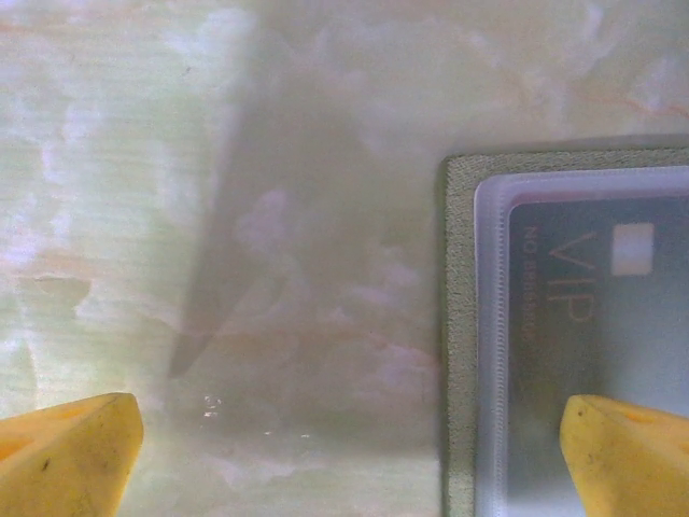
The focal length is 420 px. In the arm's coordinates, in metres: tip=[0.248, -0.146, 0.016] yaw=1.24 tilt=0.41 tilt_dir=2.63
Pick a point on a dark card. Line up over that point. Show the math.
Dark card: pixel (587, 291)
Spot straight below the gripper: (347, 381)
Error right in the picture ≈ 0.051 m
Error up in the picture ≈ 0.024 m
Picture right, in the arm's axes = (cos(yaw), sin(yaw)) = (cos(1.24), sin(1.24)) = (0.325, 0.946)
Picture up, in the arm's axes = (-sin(yaw), cos(yaw)) = (-0.946, 0.325)
Move = error right × picture right + error up × picture up = 0.051 × (0.325, 0.946) + 0.024 × (-0.946, 0.325) = (-0.006, 0.056) m
Target = tip + move = (0.248, -0.146) + (-0.006, 0.056) = (0.242, -0.090) m
Distance to move = √((-0.006)² + 0.056²) = 0.056 m
Lined up before moving (within 0.02 m)? 0.056 ≥ 0.02, so no
